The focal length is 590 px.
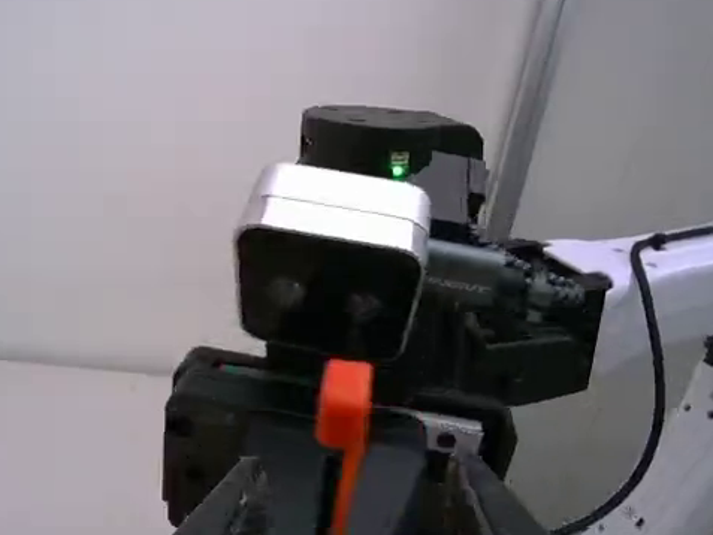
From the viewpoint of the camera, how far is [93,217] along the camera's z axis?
2.739 ft

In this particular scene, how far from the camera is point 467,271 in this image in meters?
0.140

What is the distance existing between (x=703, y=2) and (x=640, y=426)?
0.738 metres

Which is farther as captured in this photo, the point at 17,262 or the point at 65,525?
the point at 17,262

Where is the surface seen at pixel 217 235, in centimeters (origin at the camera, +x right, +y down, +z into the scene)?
(-20.5, -4.7, 86.2)

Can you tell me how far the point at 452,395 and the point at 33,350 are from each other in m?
0.904

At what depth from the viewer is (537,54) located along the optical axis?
79.9 centimetres

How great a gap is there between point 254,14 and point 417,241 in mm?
721

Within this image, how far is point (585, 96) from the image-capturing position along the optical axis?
2.772ft

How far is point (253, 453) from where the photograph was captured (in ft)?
0.475

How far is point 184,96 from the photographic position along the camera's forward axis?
78.4 cm

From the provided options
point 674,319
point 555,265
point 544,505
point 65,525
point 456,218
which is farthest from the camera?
point 544,505

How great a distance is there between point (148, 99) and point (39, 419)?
1.504 ft

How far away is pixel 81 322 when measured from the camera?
89.5 cm

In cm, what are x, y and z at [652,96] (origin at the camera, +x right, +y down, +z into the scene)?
(43.5, -25.1, 85.3)

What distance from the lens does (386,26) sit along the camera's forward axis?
0.776m

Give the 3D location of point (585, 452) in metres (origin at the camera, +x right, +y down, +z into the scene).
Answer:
(0.439, 0.354, 1.113)

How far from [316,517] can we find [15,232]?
85.6cm

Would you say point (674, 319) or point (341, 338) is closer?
point (341, 338)

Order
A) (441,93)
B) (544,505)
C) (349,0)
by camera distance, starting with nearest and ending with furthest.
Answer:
(349,0)
(441,93)
(544,505)

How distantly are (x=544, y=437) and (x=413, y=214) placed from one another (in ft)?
3.502

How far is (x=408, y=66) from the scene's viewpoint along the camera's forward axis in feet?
2.623

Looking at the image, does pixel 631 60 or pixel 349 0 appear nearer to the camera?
pixel 349 0
